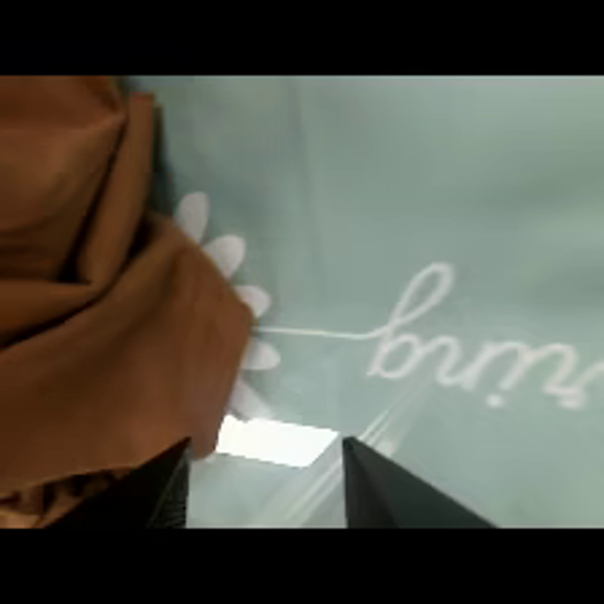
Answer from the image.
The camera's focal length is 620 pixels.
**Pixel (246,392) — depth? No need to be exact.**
About 26 cm

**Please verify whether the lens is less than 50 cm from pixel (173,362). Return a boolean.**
True

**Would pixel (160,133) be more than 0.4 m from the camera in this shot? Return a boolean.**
False

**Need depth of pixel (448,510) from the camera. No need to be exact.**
About 14 cm

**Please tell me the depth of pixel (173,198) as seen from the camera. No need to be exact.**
About 24 cm

